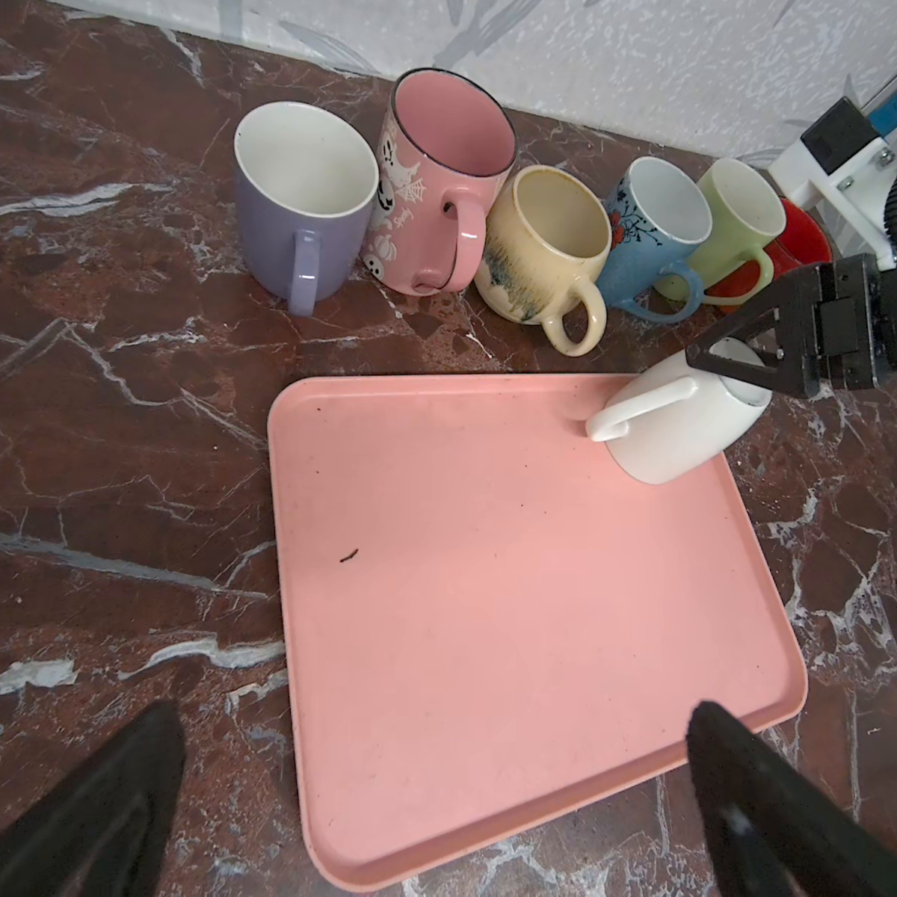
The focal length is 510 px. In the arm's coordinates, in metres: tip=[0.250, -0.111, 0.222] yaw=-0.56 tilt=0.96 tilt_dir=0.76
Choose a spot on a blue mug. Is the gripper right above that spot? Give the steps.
Blue mug: pixel (655, 207)
Where the gripper would land: (304, 722)
Error right in the picture: about 0.236 m
Error up in the picture: about 0.352 m
Picture right, in the arm's axes = (cos(yaw), sin(yaw)) = (cos(-0.56), sin(-0.56)) = (0.847, -0.531)
Picture up, in the arm's axes = (-sin(yaw), cos(yaw)) = (0.531, 0.847)
Move = error right * picture right + error up * picture up = 0.236 * (0.847, -0.531) + 0.352 * (0.531, 0.847) = (0.387, 0.173) m
Goal = tip + move = (0.250, -0.111) + (0.387, 0.173) = (0.637, 0.062) m
Length of the move = sqrt(0.387^2 + 0.173^2) = 0.424 m
Lined up (within 0.02 m)? 0.424 >= 0.02, so no
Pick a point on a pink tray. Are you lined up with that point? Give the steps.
Pink tray: pixel (521, 602)
Where the gripper would land: (304, 722)
Error right in the picture: about 0.136 m
Error up in the picture: about 0.064 m
Picture right, in the arm's axes = (cos(yaw), sin(yaw)) = (cos(-0.56), sin(-0.56)) = (0.847, -0.531)
Picture up, in the arm's axes = (-sin(yaw), cos(yaw)) = (0.531, 0.847)
Move = error right * picture right + error up * picture up = 0.136 * (0.847, -0.531) + 0.064 * (0.531, 0.847) = (0.149, -0.018) m
Goal = tip + move = (0.250, -0.111) + (0.149, -0.018) = (0.399, -0.129) m
Length of the move = sqrt(0.149^2 + (-0.018)^2) = 0.150 m
Lined up (within 0.02 m)? 0.150 >= 0.02, so no
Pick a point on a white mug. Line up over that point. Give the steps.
White mug: pixel (680, 412)
Where the gripper would land: (304, 722)
Error right in the picture: about 0.233 m
Error up in the picture: about 0.179 m
Picture right, in the arm's axes = (cos(yaw), sin(yaw)) = (cos(-0.56), sin(-0.56)) = (0.847, -0.531)
Picture up, in the arm's axes = (-sin(yaw), cos(yaw)) = (0.531, 0.847)
Move = error right * picture right + error up * picture up = 0.233 * (0.847, -0.531) + 0.179 * (0.531, 0.847) = (0.292, 0.028) m
Goal = tip + move = (0.250, -0.111) + (0.292, 0.028) = (0.542, -0.083) m
Length of the move = sqrt(0.292^2 + 0.028^2) = 0.293 m
Lined up before the move (within 0.02 m)? 0.293 >= 0.02, so no
